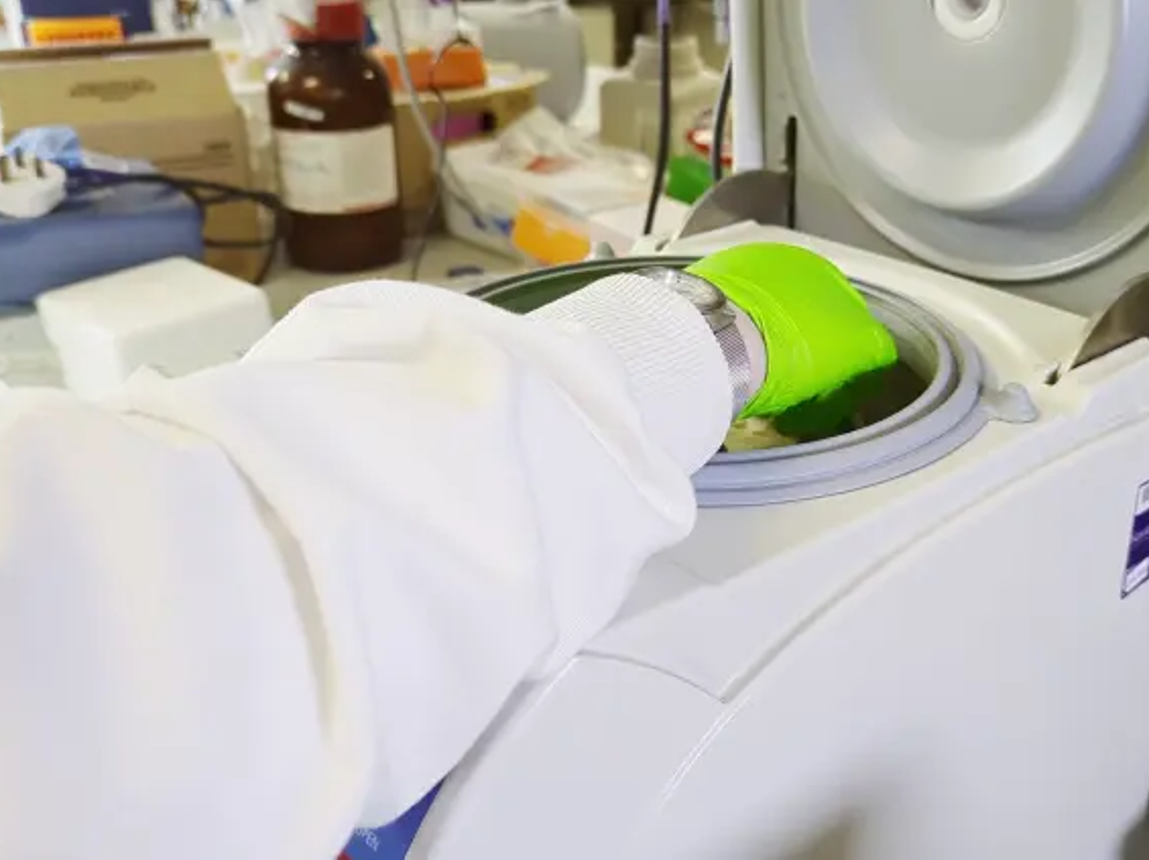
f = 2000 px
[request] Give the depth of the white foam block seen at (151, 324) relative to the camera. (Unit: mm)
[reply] 1273 millimeters.
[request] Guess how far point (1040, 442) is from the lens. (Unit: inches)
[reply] 39.4 inches.
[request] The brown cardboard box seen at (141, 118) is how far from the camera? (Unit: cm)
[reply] 153.6 centimeters.
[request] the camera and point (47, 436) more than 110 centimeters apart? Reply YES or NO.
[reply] NO.
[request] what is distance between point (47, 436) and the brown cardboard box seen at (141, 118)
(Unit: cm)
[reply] 77.9 centimeters.
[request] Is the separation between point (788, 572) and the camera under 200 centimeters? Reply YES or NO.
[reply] YES.
